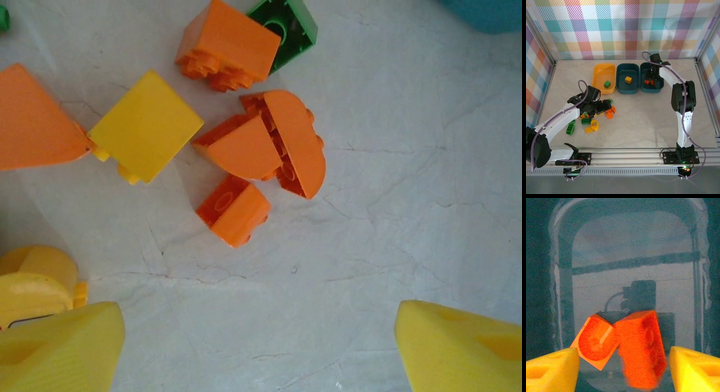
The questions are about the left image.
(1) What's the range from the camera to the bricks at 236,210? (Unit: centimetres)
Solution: 16.3 centimeters.
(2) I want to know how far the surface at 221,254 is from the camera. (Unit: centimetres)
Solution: 20.0 centimeters.
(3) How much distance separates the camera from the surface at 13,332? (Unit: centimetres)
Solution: 7.1 centimeters.
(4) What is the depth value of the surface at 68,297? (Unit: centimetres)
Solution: 13.8 centimeters.
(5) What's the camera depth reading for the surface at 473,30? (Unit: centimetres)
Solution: 24.5 centimeters.
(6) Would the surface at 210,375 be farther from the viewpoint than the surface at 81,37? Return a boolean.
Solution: True
